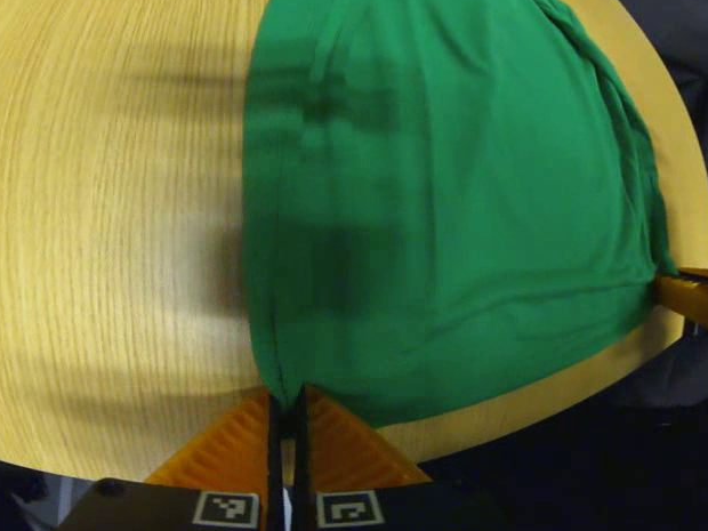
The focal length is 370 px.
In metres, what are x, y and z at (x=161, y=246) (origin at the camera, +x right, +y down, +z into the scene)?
(-0.079, -0.008, 0.135)

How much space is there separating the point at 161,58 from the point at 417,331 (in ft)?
0.640

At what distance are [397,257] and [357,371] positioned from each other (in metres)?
0.062

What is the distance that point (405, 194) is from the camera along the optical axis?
169 mm

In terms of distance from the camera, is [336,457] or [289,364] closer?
[336,457]

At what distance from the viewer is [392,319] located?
16.7 centimetres

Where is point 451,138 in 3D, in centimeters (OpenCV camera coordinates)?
(5.4, -7.4, 17.8)

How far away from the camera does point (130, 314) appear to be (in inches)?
5.12

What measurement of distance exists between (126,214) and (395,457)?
0.145 meters

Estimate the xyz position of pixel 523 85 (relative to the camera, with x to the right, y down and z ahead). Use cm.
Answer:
(12.0, -13.2, 19.8)

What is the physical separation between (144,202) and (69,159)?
1.81 inches

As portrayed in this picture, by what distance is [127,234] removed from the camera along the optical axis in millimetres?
130

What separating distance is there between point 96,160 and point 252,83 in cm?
8.4

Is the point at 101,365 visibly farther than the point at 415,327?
No

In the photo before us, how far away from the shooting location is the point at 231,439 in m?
0.104

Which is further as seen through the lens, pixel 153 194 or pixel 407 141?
pixel 407 141

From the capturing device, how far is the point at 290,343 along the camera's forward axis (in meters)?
0.155

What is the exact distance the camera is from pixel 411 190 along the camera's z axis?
0.556 feet

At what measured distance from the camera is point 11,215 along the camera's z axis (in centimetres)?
10.8

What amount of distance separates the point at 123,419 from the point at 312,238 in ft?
0.425

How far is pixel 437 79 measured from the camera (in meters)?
0.176
